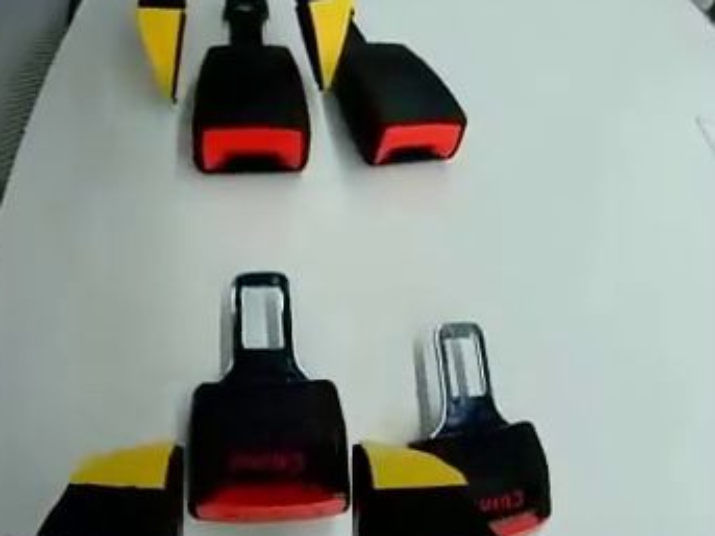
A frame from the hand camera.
The point at (384, 232) — depth? Give it in centimeters. Leave out the unit.
19.3
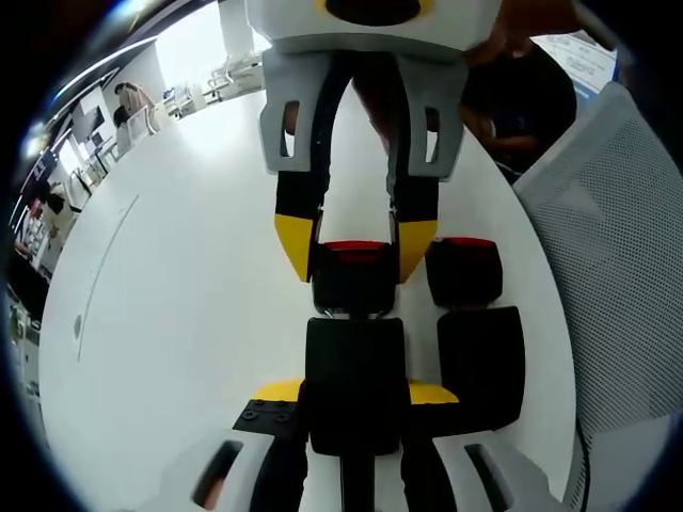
The point at (256, 88) — depth? Give it in centimeters. Leave out the unit.
216.4
